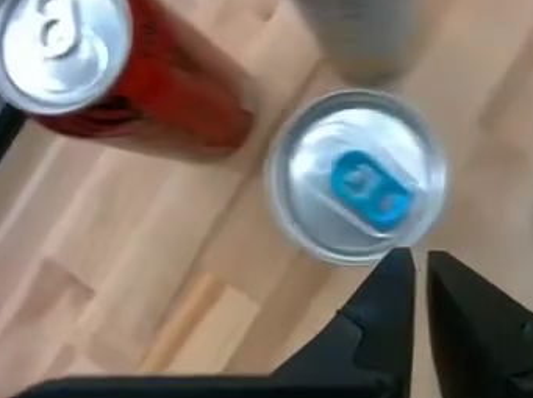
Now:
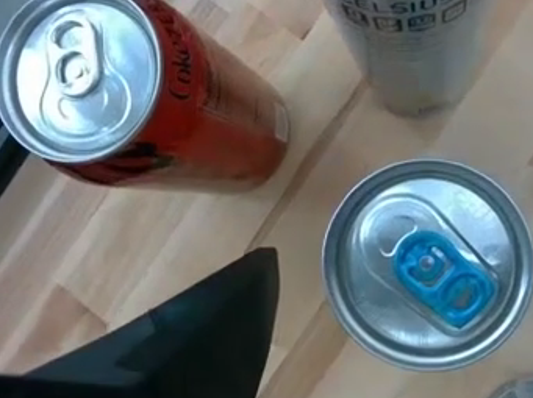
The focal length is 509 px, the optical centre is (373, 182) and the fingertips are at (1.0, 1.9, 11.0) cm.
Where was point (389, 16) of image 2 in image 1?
out of view
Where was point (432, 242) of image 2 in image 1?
[362, 160]
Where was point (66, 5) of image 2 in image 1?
out of view
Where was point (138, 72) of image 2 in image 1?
[111, 35]
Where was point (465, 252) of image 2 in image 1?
[390, 166]
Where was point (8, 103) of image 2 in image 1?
out of view
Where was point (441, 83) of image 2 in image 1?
[381, 44]
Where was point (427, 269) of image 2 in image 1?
[359, 182]
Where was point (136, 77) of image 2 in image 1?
[110, 39]
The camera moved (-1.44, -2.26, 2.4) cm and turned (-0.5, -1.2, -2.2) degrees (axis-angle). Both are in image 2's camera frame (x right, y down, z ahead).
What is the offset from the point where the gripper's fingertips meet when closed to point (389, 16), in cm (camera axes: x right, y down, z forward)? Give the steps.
Match in image 1: out of view, so can't triangulate
Depth ≈ 12.4 cm
Right of the camera = (x − centre x) × depth / focal length = (389 − 373) × 12.4 / 509 = 0.4 cm
Down from the camera = (y − centre y) × depth / focal length = (16 − 182) × 12.4 / 509 = -4.0 cm
Offset = (right, down, depth) − fingertips = (0.4, -4.0, 12.4) − (1.0, 1.9, 11.0) = (-0.6, -5.9, 1.4) cm
Would closing now pinch that exact spot? no
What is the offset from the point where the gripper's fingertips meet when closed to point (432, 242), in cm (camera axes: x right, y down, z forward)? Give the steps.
Match in image 1: (362, 160)
Lens distortion: small
Corrected for the turn = (362, 160) rotated by (0.5, 1.2, 2.2) degrees = (374, 155)
Shift in y = 155 − 242 = -87 px
Pixels from centre = 155 − 182 = -27 px
Depth = (focal length × move down − pixels from centre × move ahead) / shift = (509 × (-2.26) − (-27) × 2.4) / (-87) = (-1150.34 − (-64.8)) / (-87) = -1085.54 / (-87) = 12.5 cm
Right of the camera = (x − centre x) × depth / focal length = (432 − 373) × 12.5 / 509 = 1.4 cm
Down from the camera = (y − centre y) × depth / focal length = (242 − 182) × 12.5 / 509 = 1.5 cm
Offset = (right, down, depth) − fingertips = (1.4, 1.5, 12.5) − (1.0, 1.9, 11.0) = (0.4, -0.4, 1.5) cm
Would closing now pinch that exact spot? no
